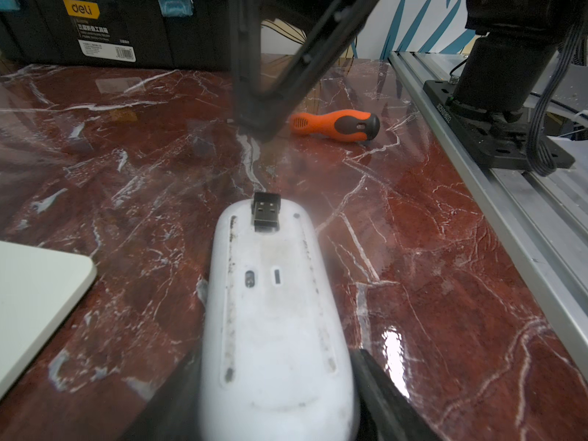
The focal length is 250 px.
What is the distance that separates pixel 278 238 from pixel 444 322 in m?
0.088

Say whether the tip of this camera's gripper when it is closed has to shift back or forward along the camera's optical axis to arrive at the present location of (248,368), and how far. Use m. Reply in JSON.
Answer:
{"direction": "back", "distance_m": 0.017}

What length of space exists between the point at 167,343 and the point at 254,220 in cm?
6.5

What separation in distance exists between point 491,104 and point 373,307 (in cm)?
25.3

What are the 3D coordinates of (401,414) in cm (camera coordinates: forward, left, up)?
(6.5, -2.7, -4.6)

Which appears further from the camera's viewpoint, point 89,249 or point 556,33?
point 556,33

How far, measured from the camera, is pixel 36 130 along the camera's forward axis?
0.762ft

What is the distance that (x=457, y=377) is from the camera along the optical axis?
108 millimetres

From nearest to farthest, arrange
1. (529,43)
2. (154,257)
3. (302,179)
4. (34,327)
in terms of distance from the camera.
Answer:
(34,327), (154,257), (302,179), (529,43)

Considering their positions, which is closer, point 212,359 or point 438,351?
point 212,359

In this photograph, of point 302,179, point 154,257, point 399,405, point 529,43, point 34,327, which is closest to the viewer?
point 399,405

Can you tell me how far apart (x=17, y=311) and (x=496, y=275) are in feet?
0.787

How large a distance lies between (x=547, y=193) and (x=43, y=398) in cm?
32.1

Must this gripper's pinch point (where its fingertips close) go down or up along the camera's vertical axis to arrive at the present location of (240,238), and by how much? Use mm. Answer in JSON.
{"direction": "up", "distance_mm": 42}

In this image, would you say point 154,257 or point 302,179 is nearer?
point 154,257

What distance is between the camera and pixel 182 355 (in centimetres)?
10.4

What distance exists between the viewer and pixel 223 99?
31.1cm

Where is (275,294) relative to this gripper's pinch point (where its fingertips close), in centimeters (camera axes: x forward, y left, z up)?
(0.3, 0.0, 2.2)

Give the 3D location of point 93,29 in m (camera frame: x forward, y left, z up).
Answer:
(0.350, 0.307, 0.273)

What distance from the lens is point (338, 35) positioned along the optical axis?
89 millimetres

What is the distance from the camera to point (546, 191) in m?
0.203

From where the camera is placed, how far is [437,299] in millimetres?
133

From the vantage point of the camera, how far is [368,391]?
3.03 inches

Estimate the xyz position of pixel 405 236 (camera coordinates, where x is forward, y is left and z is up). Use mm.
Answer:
(163, -70, -9)

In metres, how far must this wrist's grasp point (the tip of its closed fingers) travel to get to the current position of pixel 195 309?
0.048

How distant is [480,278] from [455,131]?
178 millimetres

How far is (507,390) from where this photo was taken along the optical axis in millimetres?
107
